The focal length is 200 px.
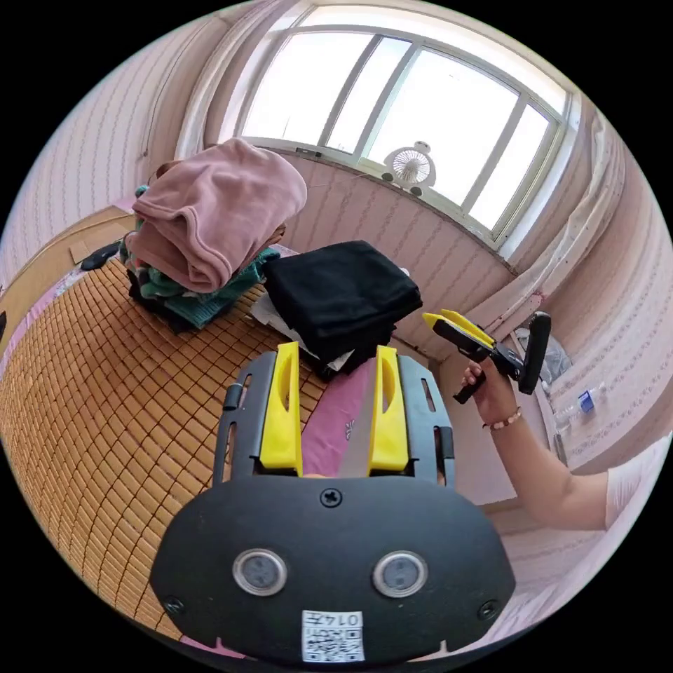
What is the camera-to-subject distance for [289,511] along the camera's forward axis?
41mm

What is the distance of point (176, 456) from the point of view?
0.676 feet

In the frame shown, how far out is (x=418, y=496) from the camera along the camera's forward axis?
4.4 centimetres

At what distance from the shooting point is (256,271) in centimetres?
43.7

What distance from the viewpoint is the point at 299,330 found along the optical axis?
0.385 meters

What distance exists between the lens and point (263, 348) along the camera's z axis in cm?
39.8

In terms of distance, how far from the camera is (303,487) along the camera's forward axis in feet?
0.155

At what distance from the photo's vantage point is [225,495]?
4.2 cm
